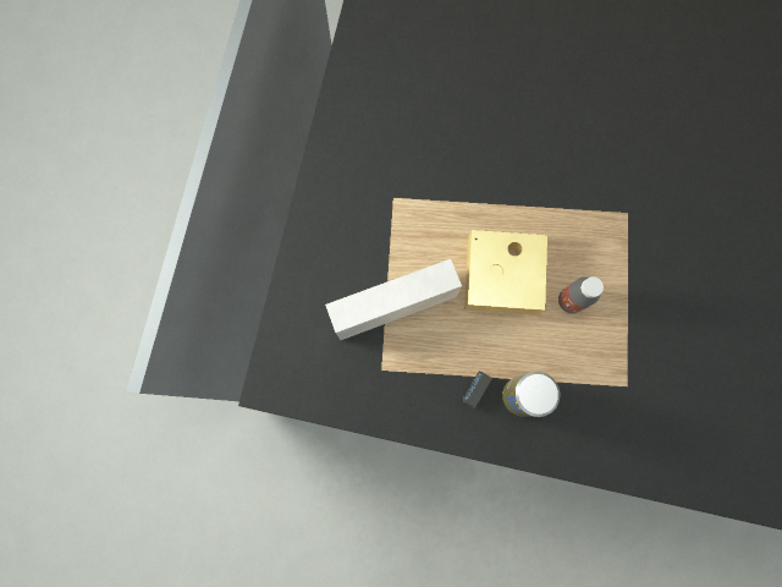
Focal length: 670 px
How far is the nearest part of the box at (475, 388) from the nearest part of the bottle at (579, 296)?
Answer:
6.7 inches
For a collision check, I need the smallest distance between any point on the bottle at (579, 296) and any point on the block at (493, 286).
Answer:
1.2 inches
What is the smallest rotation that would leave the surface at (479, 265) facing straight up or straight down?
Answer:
0°
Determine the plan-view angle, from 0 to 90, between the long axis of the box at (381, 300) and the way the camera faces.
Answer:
69°
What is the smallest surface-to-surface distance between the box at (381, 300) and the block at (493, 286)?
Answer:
0.6 inches
